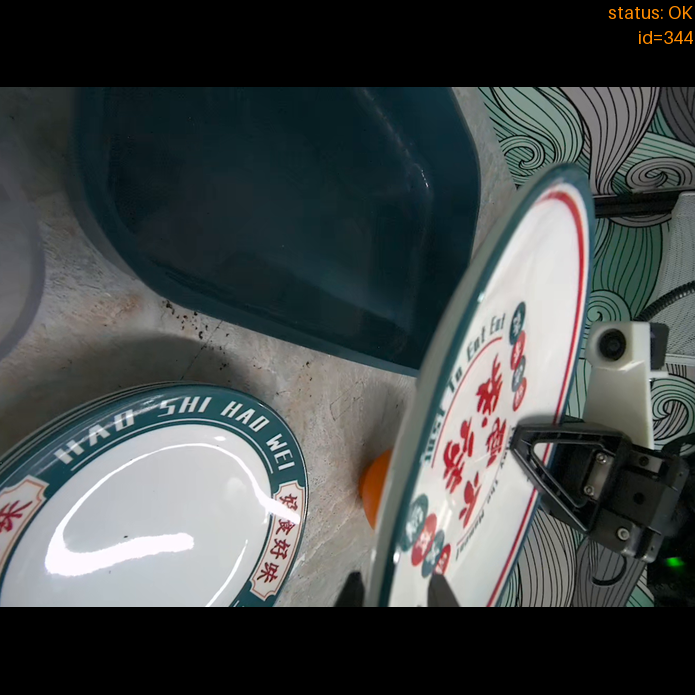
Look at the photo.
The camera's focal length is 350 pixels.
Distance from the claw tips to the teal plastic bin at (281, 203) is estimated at 10.4 inches.
